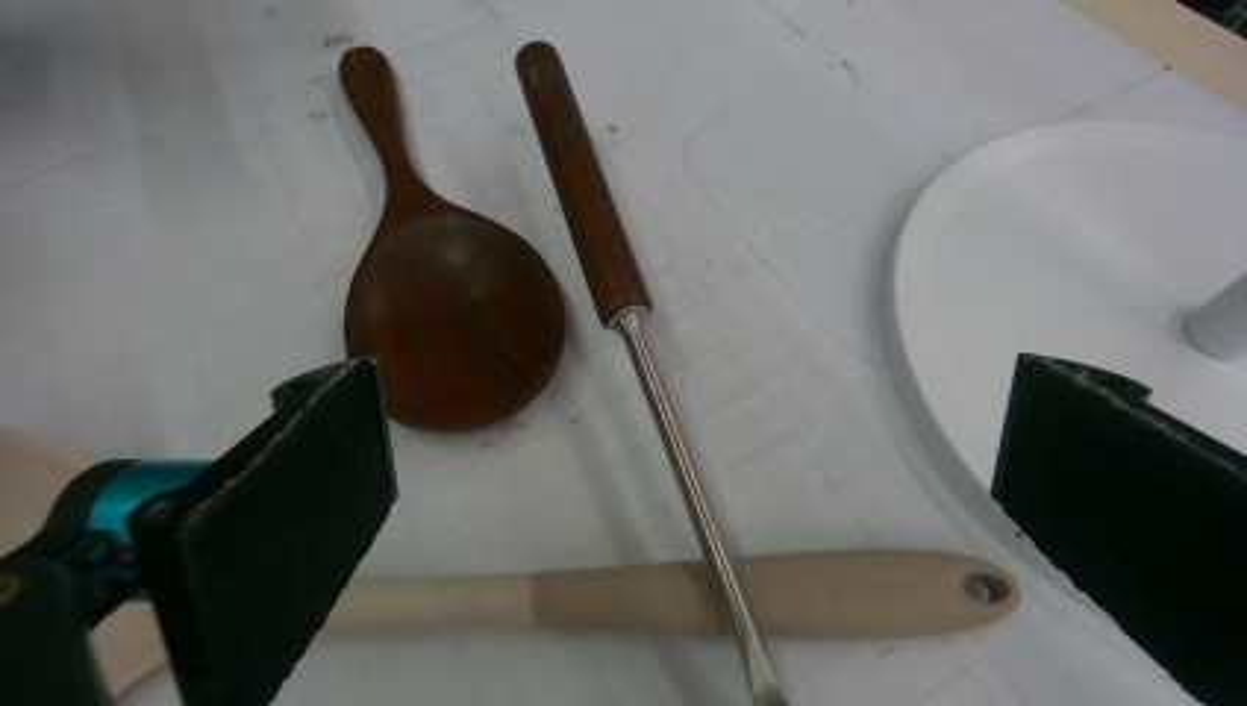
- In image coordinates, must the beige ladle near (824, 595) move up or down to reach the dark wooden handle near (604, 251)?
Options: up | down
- up
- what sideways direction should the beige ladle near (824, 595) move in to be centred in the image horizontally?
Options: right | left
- left
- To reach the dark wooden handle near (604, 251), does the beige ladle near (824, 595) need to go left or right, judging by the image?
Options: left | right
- left
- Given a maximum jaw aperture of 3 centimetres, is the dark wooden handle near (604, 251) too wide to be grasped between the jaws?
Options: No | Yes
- No
